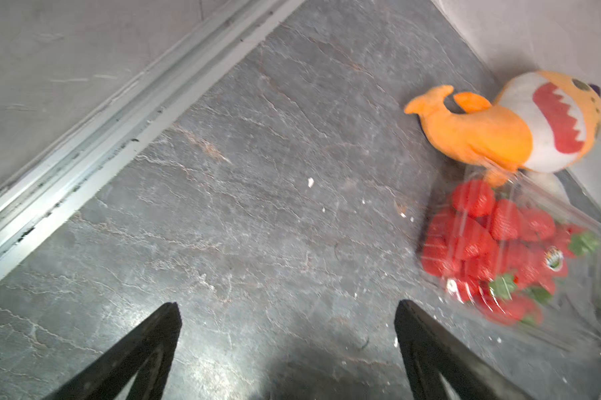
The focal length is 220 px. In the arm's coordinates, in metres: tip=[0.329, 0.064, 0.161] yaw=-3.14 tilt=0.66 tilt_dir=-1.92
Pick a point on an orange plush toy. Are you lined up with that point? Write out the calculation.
Orange plush toy: at (536, 131)
Going straight down, the gripper lands at: (251, 262)
Offset right in the picture ≈ 0.308 m
Offset up in the picture ≈ 0.134 m
Picture right, in the arm's axes = (cos(yaw), sin(yaw)) = (cos(-3.14), sin(-3.14)) = (-1.000, -0.002)
Picture up, in the arm's axes = (-sin(yaw), cos(yaw)) = (0.002, -1.000)
Move = offset right × picture right + offset up × picture up = 0.308 × (-1.000, -0.002) + 0.134 × (0.002, -1.000) = (-0.308, -0.135) m
New position = tip + move = (0.329, 0.064) + (-0.308, -0.135) = (0.021, -0.071) m
Distance to move = √((-0.308)² + (-0.135)²) = 0.336 m
Lined up (within 0.02 m)? 0.336 ≥ 0.02, so no
